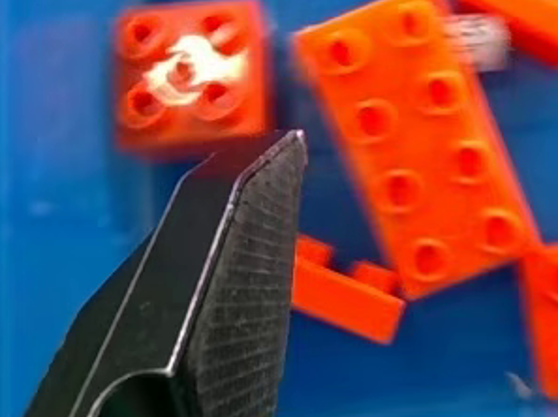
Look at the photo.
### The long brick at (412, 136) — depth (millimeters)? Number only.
150

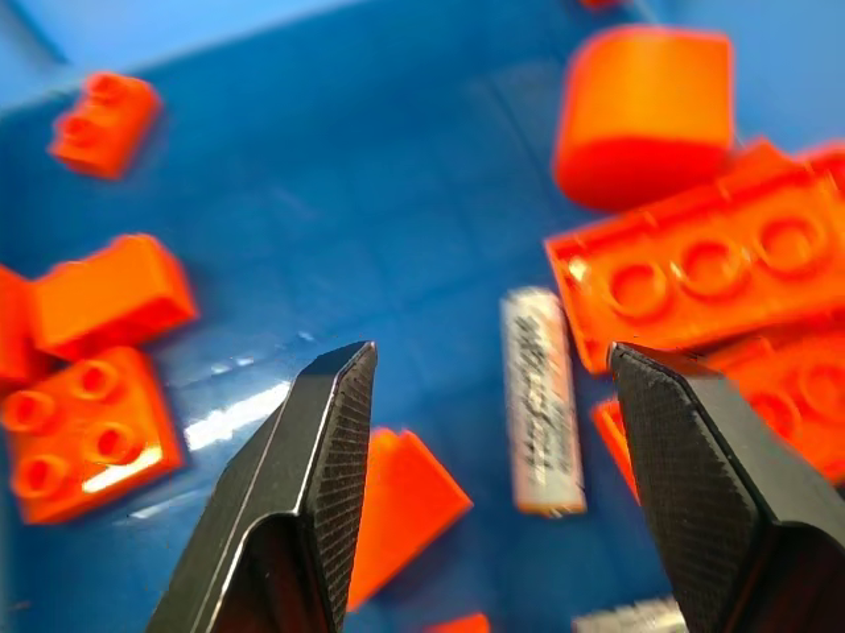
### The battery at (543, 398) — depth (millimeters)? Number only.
117

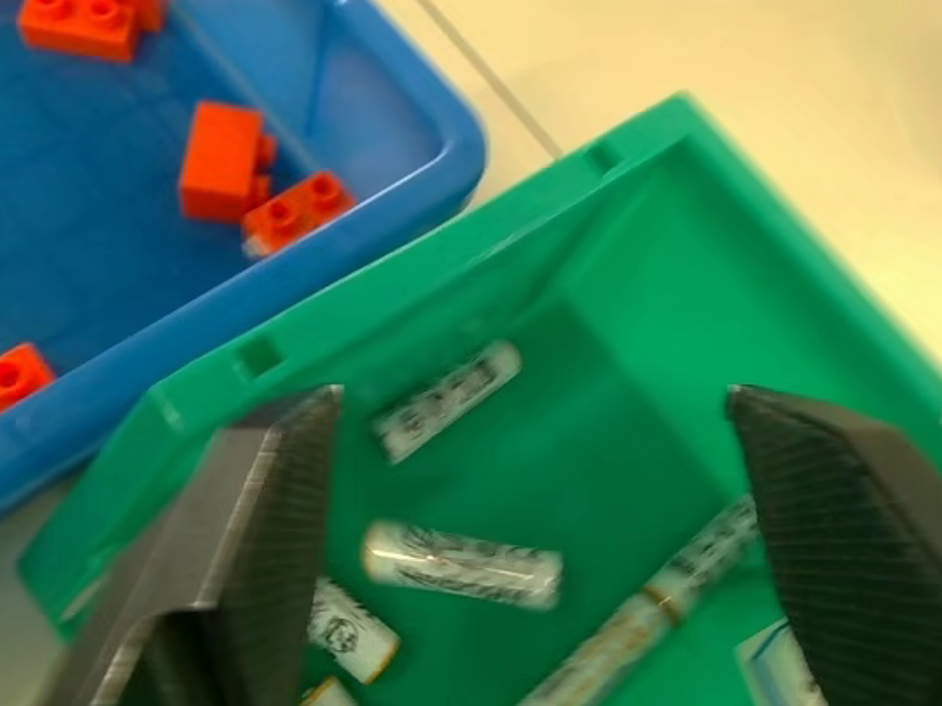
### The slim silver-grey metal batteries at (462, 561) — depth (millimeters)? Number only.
195

